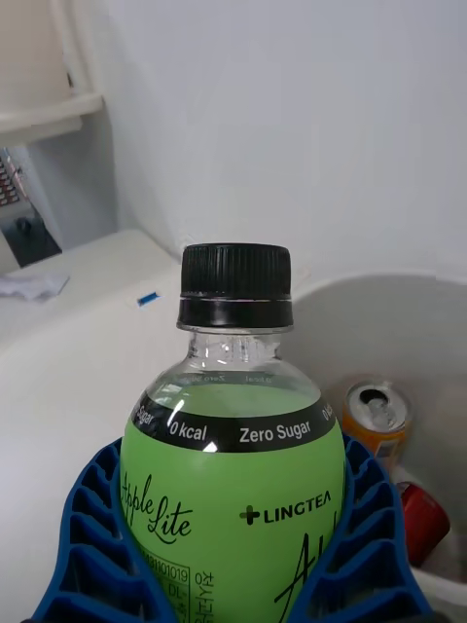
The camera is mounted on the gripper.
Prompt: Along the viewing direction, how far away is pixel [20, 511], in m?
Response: 0.404 meters or so.

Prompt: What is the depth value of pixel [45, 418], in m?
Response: Pixel [45, 418] sits about 0.492 meters away.

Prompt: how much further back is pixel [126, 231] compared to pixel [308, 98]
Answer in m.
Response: Something like 0.503 meters.

